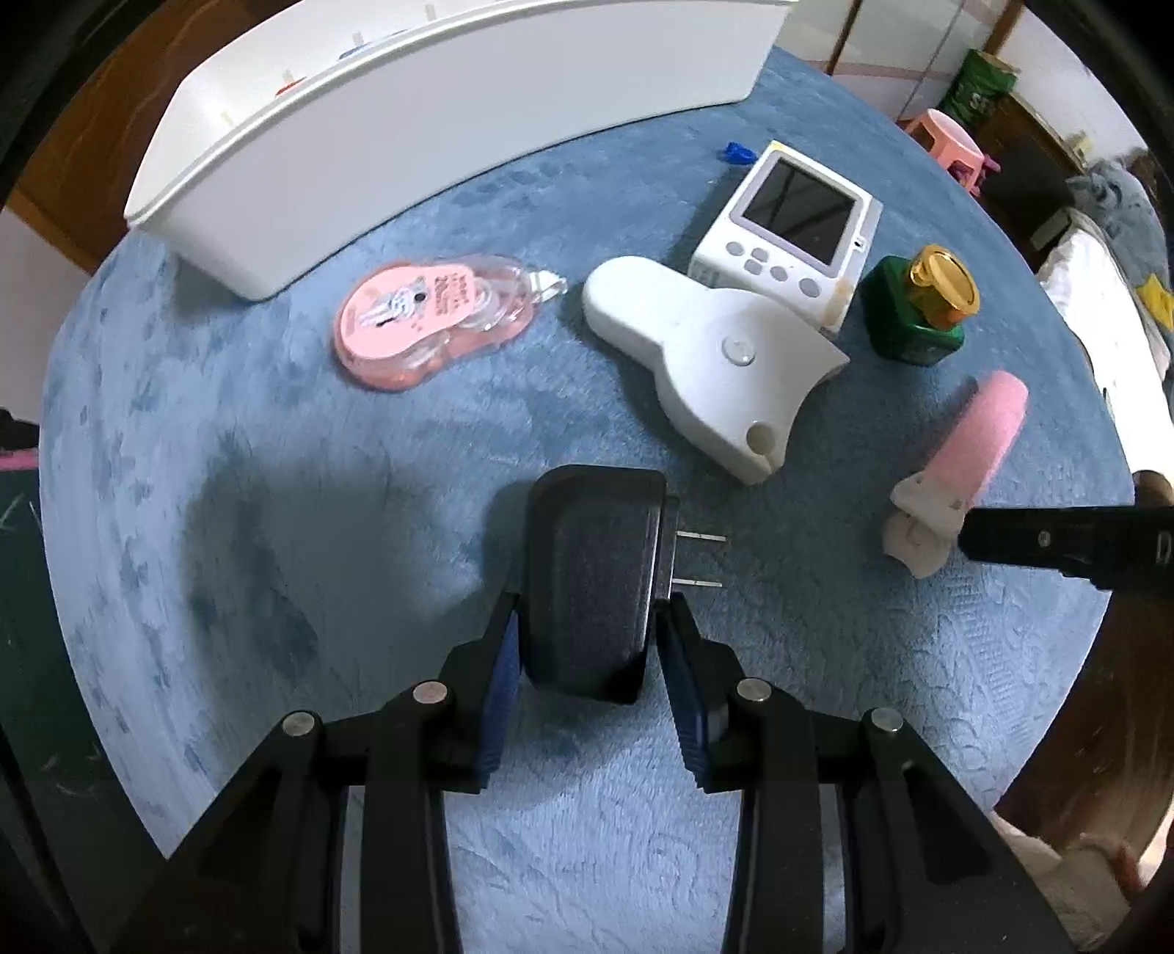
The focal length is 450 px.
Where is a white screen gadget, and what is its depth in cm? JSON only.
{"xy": [793, 221], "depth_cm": 12.8}
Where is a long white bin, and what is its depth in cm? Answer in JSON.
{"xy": [412, 140], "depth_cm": 11.8}
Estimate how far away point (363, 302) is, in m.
0.127
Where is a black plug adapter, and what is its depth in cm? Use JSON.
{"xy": [591, 573], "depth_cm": 9.7}
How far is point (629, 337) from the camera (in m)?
0.128
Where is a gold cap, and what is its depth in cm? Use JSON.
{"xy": [944, 285], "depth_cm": 10.3}
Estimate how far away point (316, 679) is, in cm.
12.1
